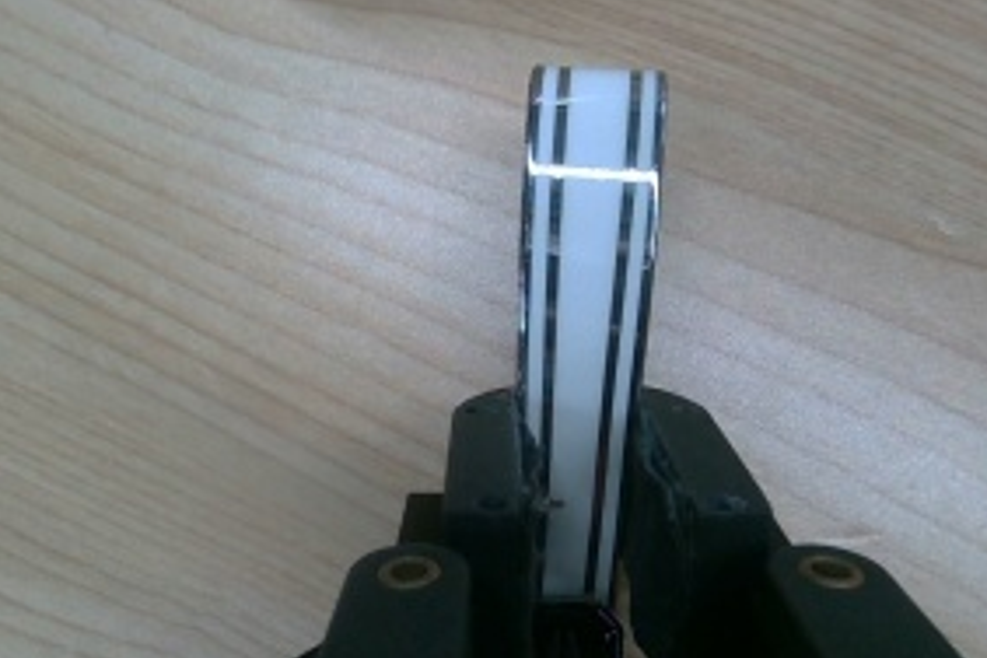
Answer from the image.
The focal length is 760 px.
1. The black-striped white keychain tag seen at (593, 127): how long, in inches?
I'd put the black-striped white keychain tag seen at (593, 127) at 2.4 inches.
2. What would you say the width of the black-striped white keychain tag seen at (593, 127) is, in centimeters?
Around 1.4 centimeters, I'd say.
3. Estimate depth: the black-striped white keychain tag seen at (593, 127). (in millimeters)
80 millimeters, roughly.
